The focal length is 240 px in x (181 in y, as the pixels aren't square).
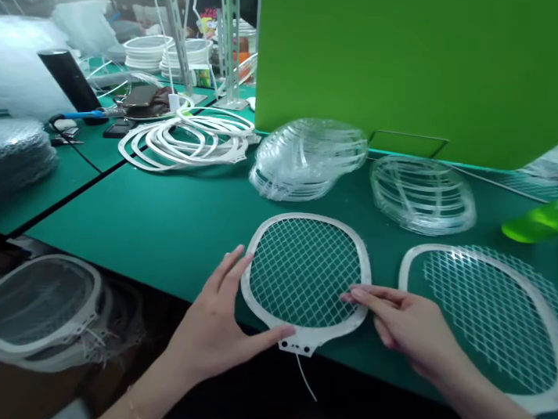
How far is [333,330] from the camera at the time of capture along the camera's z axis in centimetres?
33.8

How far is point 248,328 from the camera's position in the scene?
32.7 cm

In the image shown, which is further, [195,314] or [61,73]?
[61,73]

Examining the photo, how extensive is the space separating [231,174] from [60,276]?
42.0 cm

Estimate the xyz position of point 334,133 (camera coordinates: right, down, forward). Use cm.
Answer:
(11.3, -21.0, 49.6)

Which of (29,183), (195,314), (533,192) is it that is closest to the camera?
(195,314)

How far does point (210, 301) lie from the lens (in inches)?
11.21

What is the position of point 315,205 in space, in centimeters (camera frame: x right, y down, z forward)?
(6.6, -1.4, 47.5)

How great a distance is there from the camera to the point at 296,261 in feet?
1.261

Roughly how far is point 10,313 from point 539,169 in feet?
3.656

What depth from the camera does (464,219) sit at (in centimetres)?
48.4

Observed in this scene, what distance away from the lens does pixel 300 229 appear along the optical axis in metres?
0.423

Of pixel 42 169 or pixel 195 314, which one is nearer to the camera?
pixel 195 314

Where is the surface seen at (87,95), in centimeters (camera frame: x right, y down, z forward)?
(-46.7, -36.7, 49.3)

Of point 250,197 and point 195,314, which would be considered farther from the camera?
point 250,197

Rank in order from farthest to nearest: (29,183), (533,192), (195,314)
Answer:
(533,192)
(29,183)
(195,314)

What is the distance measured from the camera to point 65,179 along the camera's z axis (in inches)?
17.38

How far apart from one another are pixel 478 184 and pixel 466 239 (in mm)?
211

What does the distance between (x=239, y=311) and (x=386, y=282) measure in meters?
0.212

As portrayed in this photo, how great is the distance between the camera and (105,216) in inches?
15.83

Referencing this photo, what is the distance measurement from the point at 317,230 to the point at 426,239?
0.185 meters

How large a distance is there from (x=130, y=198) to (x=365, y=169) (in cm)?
48.3

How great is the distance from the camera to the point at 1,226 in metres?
0.362
